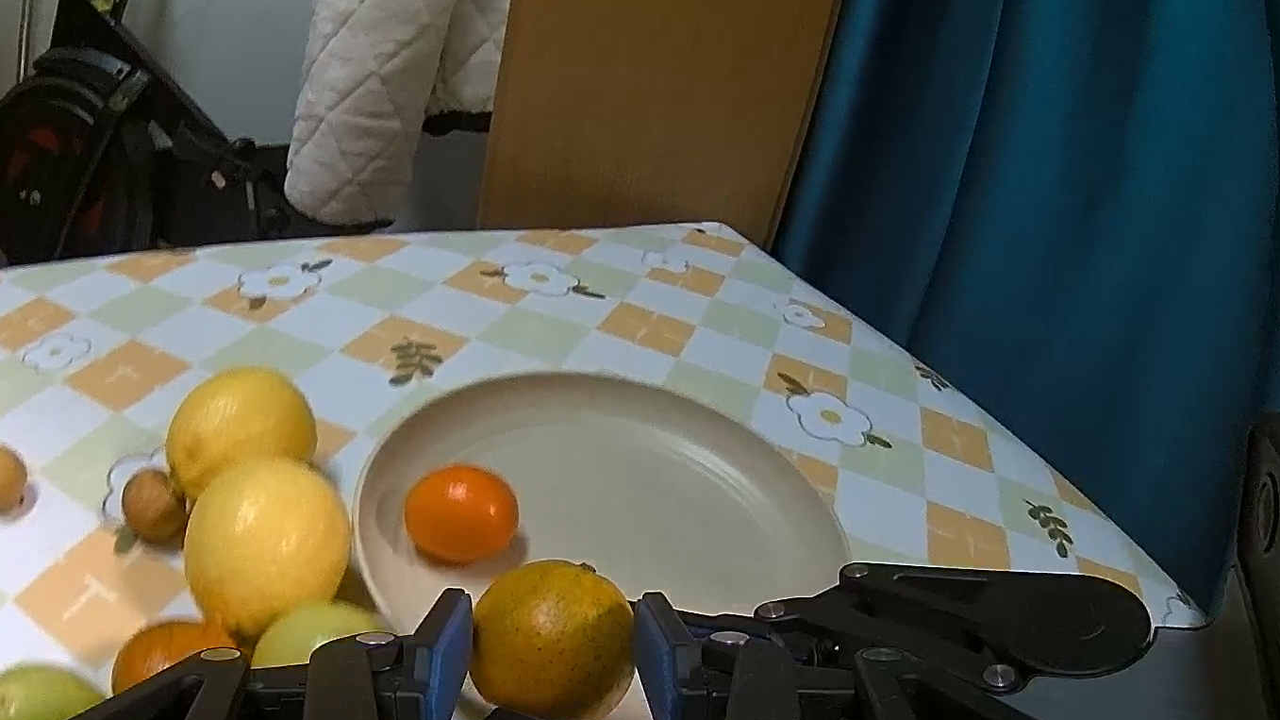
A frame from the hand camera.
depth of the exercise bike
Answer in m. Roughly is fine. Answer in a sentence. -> The camera is separated from the exercise bike by 0.95 m.
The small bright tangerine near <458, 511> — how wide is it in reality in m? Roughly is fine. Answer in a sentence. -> The physical width of the small bright tangerine near <458, 511> comes out to 0.04 m.
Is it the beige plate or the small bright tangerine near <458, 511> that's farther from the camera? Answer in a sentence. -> Looking at the beige plate and the small bright tangerine near <458, 511>, the one further back is the beige plate.
